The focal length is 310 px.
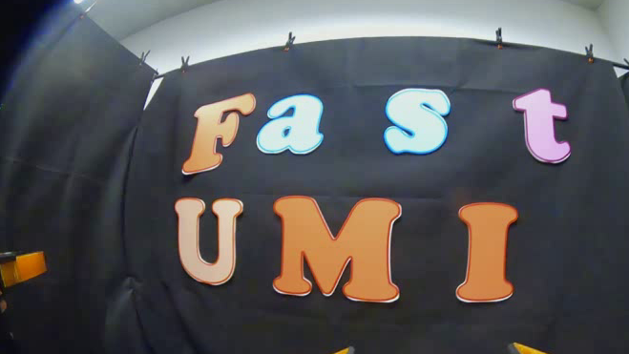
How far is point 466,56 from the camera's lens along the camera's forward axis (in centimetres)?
84.7

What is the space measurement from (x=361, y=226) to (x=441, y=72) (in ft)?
1.933

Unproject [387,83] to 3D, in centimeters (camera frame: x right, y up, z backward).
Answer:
(20.0, 32.8, -88.2)

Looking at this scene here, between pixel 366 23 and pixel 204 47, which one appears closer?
pixel 366 23

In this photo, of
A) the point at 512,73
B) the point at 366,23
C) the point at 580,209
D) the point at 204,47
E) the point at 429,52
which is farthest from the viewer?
the point at 204,47

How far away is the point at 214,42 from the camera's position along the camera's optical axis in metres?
1.464

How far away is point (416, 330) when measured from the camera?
66.0cm

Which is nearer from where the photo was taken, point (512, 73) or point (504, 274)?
point (504, 274)

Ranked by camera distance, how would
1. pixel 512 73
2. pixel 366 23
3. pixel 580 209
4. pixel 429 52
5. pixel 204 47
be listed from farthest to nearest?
pixel 204 47, pixel 366 23, pixel 429 52, pixel 512 73, pixel 580 209

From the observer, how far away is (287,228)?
82.1 cm

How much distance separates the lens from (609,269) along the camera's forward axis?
50.6 cm

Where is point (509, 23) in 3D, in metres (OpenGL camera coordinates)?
(0.772, 0.848, -1.023)

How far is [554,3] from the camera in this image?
1.024 metres

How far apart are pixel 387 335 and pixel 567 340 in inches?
20.42

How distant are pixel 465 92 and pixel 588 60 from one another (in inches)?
22.40

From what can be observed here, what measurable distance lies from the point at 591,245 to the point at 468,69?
2.377ft

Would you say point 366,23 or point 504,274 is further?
point 366,23

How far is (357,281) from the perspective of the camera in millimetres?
736

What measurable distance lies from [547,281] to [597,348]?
32.2cm

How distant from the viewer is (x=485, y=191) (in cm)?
70.2

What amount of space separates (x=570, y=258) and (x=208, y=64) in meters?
1.516

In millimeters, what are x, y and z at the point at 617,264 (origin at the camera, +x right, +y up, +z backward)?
(821, -262, -499)

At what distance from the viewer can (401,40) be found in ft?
3.071
